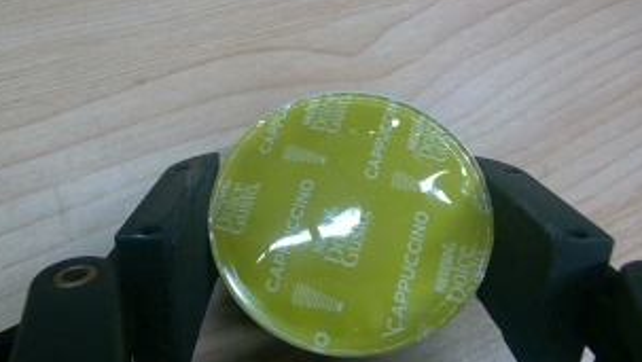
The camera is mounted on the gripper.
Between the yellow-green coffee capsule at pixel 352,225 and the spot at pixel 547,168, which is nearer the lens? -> the yellow-green coffee capsule at pixel 352,225
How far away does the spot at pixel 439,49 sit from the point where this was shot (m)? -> 0.15 m
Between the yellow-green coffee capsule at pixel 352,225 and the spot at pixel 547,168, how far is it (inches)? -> 3 in
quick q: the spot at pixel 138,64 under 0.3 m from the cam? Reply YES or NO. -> YES
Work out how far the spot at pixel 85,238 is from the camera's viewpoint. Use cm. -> 12 cm
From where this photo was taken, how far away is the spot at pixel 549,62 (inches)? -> 6 in
